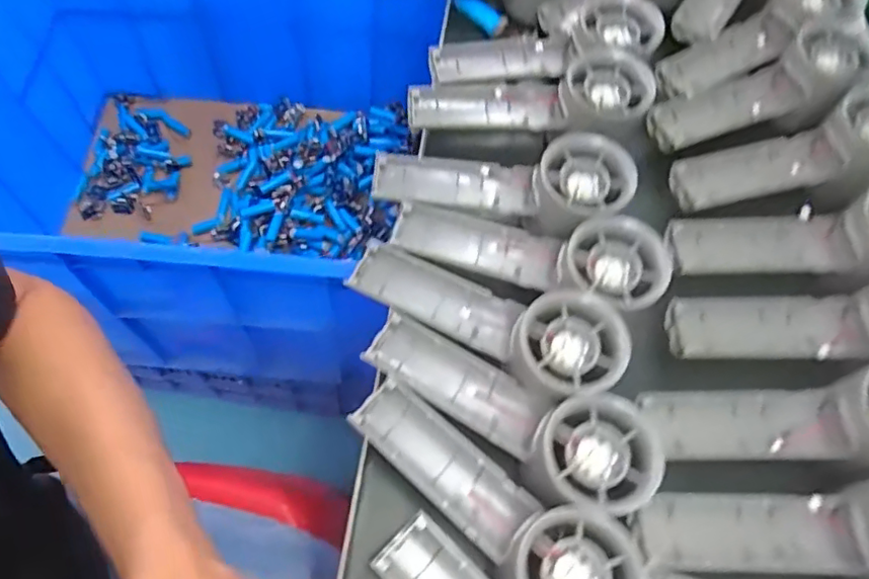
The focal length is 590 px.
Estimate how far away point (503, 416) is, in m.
0.30
